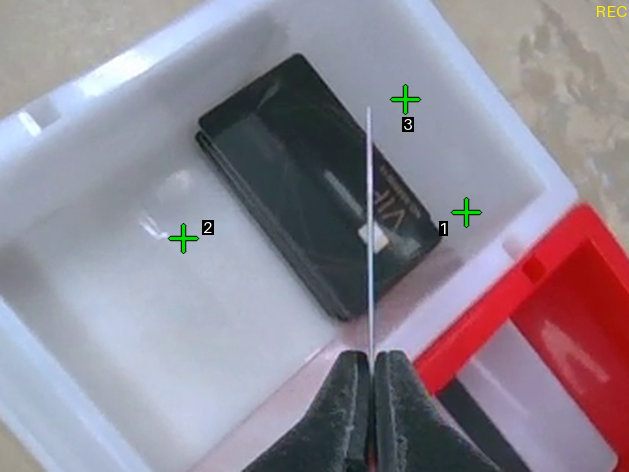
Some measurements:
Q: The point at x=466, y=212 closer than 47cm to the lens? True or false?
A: True
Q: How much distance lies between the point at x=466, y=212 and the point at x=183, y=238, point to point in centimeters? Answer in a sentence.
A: The straight-line distance between the point at x=466, y=212 and the point at x=183, y=238 is 10.6cm.
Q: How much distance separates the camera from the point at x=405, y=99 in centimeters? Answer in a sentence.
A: The point at x=405, y=99 sits 29.6cm from the camera.
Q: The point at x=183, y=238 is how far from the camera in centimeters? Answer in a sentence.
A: The estimated depth of the point at x=183, y=238 from the camera is 30.4cm.
